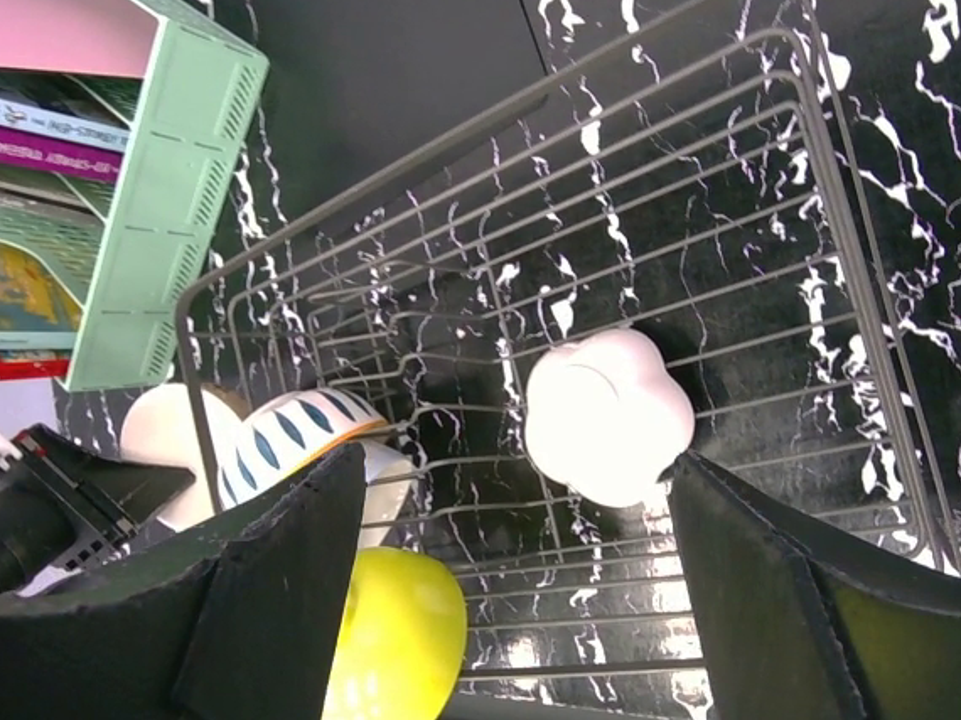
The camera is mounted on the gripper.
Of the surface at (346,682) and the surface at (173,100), the surface at (173,100) is lower.
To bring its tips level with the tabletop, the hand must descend 0.244 m.
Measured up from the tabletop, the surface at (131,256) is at 0.065 m.
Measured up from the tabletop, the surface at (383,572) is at 0.126 m.
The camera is 0.368 m above the tabletop.
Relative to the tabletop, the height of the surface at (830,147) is 0.000 m.
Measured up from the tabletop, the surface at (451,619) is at 0.111 m.
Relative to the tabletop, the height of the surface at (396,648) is 0.141 m.
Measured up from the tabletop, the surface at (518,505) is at 0.000 m.
